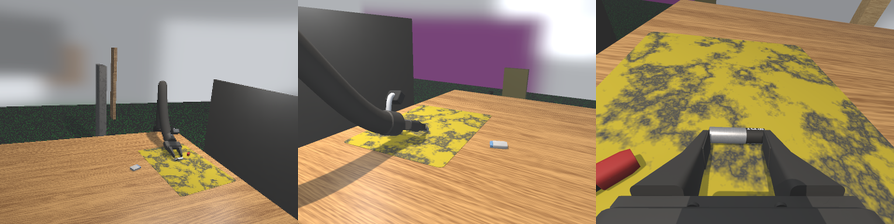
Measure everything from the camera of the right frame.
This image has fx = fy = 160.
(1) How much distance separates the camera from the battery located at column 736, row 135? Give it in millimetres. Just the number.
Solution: 133
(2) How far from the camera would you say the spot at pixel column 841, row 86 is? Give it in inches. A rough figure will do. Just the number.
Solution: 10
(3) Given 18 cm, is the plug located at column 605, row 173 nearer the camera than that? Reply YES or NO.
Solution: YES
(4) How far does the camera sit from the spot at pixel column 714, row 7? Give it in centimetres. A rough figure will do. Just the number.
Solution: 53
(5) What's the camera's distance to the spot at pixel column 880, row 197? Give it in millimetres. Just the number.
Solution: 130
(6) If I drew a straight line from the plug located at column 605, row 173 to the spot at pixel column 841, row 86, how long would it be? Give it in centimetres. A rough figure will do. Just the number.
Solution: 30
